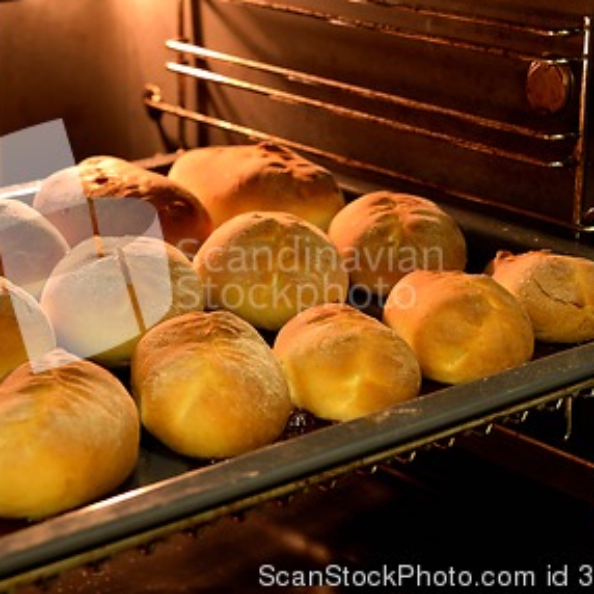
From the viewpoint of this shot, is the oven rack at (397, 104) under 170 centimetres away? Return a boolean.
true
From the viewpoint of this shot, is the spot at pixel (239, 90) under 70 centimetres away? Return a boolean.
false
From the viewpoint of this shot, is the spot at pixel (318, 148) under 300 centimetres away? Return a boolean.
true
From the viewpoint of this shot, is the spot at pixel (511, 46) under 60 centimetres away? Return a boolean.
false
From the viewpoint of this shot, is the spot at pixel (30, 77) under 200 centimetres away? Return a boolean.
true
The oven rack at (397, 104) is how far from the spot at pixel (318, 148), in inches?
They're about 3.5 inches apart.
